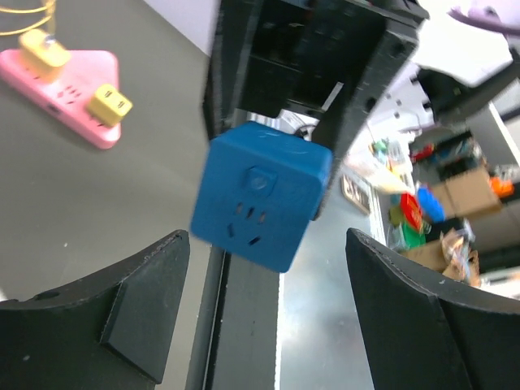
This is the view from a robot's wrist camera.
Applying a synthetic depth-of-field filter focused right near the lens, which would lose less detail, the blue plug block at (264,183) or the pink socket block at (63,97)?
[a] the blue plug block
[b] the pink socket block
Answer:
[a]
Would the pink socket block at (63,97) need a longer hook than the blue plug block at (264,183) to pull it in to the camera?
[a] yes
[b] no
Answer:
[a]
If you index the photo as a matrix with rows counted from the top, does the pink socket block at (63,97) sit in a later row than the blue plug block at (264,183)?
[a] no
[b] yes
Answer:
[a]
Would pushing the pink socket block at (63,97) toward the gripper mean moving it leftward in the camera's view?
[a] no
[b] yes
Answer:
[a]
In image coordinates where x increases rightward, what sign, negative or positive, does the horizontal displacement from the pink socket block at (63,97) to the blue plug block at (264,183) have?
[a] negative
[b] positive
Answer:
[b]
